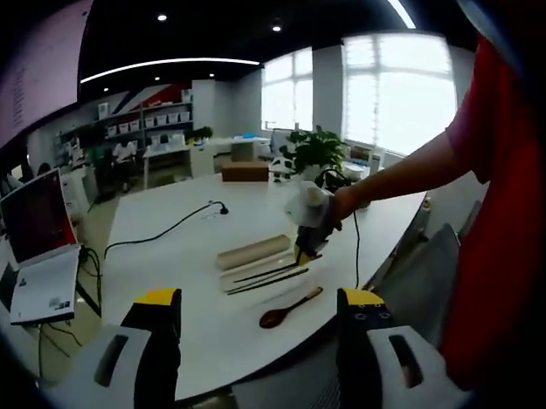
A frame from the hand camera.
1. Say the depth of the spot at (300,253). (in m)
Approximately 0.393 meters.
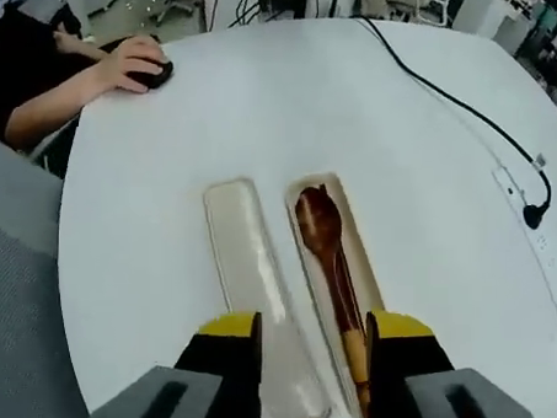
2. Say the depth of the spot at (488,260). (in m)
Approximately 0.219 meters.
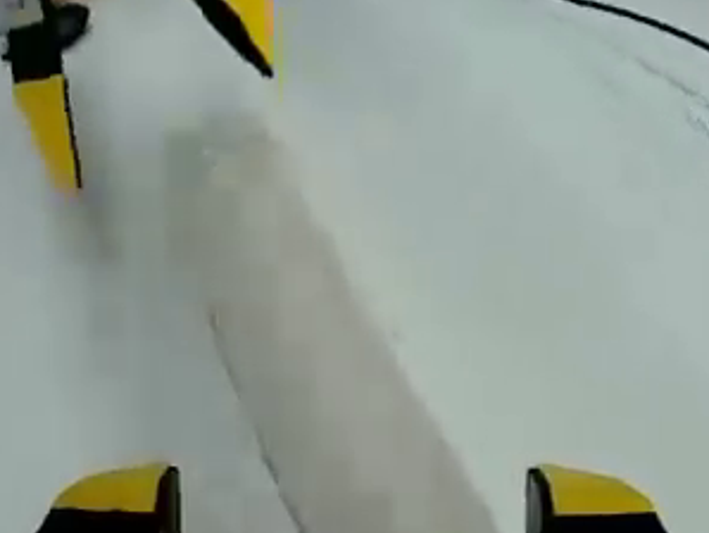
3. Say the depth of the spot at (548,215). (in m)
Approximately 0.268 meters.
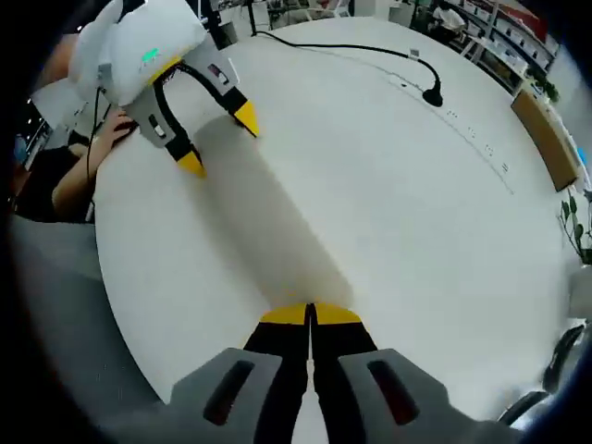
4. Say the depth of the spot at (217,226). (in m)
Approximately 0.180 meters.
